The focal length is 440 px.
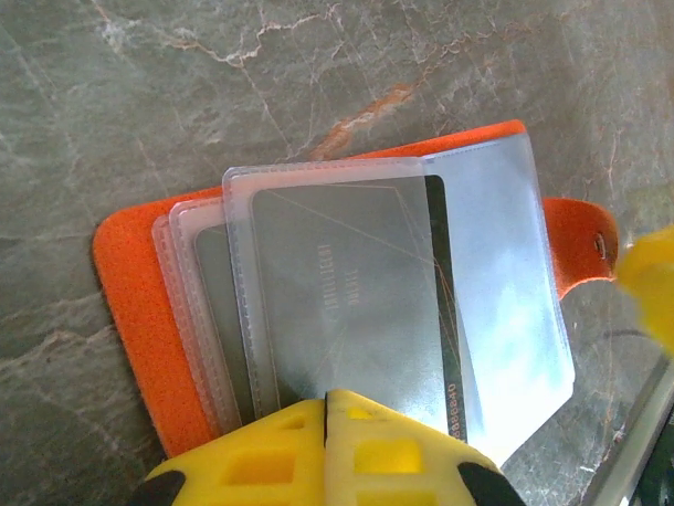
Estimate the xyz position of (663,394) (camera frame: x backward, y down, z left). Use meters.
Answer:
(-0.307, 0.100, -0.230)

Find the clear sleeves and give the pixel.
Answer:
(345,276)

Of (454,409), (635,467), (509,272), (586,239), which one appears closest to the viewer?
(454,409)

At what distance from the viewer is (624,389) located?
262 millimetres

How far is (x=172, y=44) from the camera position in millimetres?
87

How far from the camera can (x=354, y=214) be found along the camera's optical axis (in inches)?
3.92

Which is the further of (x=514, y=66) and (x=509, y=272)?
(x=514, y=66)

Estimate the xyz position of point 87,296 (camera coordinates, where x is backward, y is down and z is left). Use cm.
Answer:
(-7.3, 0.8, 4.3)

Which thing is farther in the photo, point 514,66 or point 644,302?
point 514,66

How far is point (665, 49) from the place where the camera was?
41.8cm

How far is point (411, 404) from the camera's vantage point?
0.356ft

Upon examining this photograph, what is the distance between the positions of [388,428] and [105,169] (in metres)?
0.068

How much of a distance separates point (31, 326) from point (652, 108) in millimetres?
452

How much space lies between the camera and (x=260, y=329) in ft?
0.282

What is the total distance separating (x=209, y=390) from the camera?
81 millimetres

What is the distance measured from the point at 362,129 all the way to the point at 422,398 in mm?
75

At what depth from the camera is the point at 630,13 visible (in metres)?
0.340

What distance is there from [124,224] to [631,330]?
30.9 centimetres
